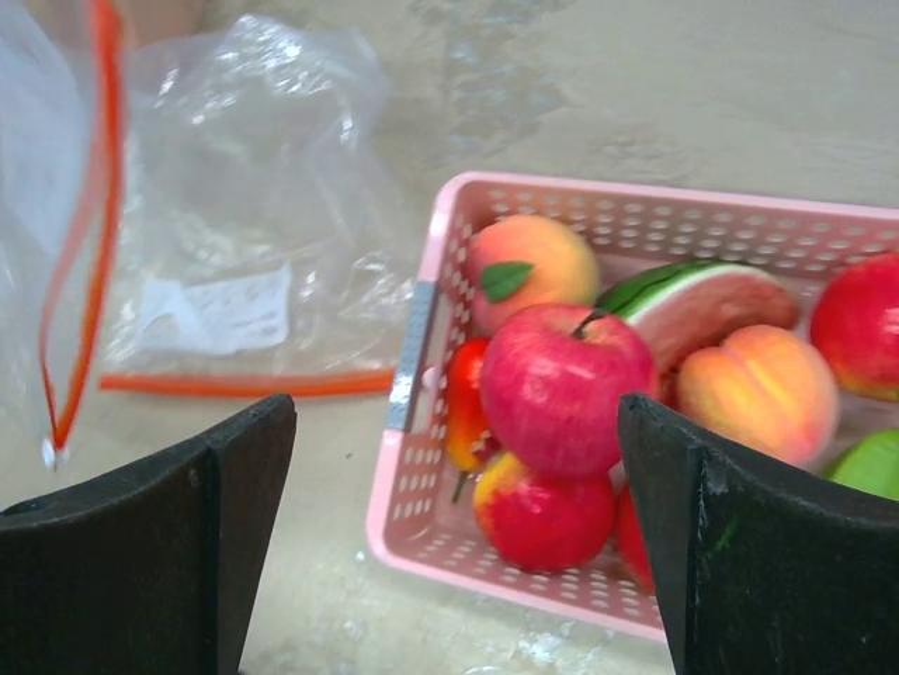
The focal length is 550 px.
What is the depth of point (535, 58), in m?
0.40
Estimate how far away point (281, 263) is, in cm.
40.9
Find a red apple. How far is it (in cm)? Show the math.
Location: (853, 331)
Endpoints: (854, 265), (854, 393)
Apparent span = 393 - 265 = 128 px
Actual span ≈ 6.4 cm
Distance = focal length · actual span / apparent span = 550 · 6.4 / 128 = 27.5 cm
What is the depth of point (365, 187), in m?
0.41
